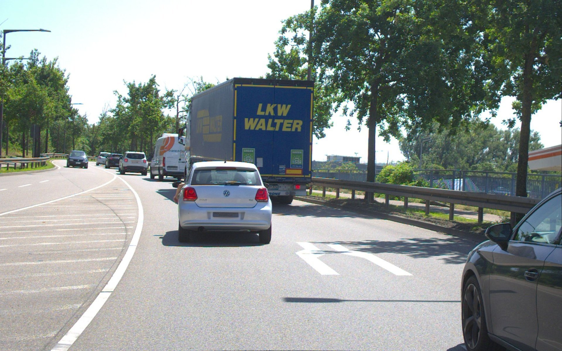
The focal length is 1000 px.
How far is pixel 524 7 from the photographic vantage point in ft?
63.2

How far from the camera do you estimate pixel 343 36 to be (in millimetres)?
31225

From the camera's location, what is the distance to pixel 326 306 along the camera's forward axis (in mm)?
10481

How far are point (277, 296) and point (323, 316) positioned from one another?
144 centimetres

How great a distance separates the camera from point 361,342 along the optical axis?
330 inches

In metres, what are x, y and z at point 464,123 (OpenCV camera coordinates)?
(6.07, -1.57, 32.86)

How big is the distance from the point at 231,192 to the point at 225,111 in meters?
18.7

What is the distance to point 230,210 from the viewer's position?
17.0m

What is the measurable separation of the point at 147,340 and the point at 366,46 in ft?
87.4

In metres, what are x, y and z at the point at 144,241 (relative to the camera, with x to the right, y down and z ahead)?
(-2.39, 1.22, 17.72)

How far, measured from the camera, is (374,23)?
30.3m

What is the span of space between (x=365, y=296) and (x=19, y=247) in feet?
23.8

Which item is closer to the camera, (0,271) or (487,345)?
(487,345)

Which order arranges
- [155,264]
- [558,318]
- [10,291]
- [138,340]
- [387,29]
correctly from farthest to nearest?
[387,29] > [155,264] > [10,291] > [138,340] > [558,318]

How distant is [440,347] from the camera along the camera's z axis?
8.27m

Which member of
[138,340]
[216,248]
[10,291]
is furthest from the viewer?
[216,248]

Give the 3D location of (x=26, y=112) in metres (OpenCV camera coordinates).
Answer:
(-17.01, -3.96, 67.45)

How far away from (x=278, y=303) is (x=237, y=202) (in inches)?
261

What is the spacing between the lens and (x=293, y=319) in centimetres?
949

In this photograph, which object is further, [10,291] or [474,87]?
[474,87]

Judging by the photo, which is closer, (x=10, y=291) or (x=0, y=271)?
(x=10, y=291)

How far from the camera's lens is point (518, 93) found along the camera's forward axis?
73.9 feet

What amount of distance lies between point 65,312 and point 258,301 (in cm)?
216
